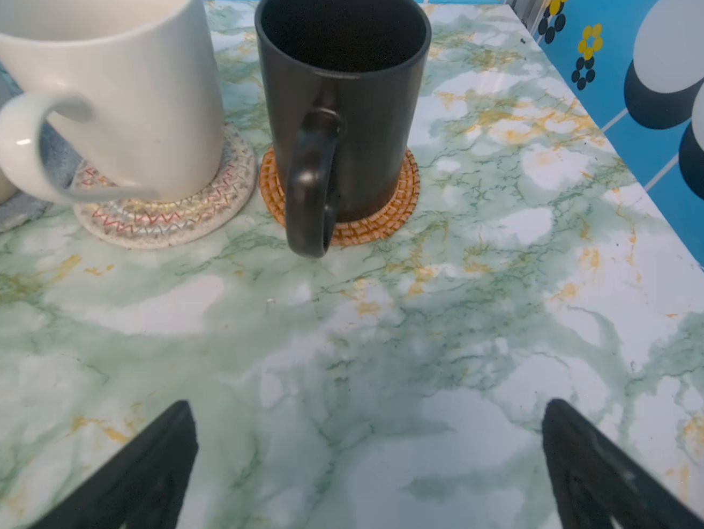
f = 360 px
Where does the whitish woven coaster at (130, 223) sit laterally compared with the fingertips? Reply in plain English.
5.2 inches left to line up with the whitish woven coaster at (130, 223).
How close are the fingertips to the tan rattan coaster at (366, 230), distance-wise? Answer in a sentence.
Distance is 5.2 inches.
how much further forward from the jaw tips to the whitish woven coaster at (130, 223)
Tell me briefly.
4.6 inches from the fingertips.
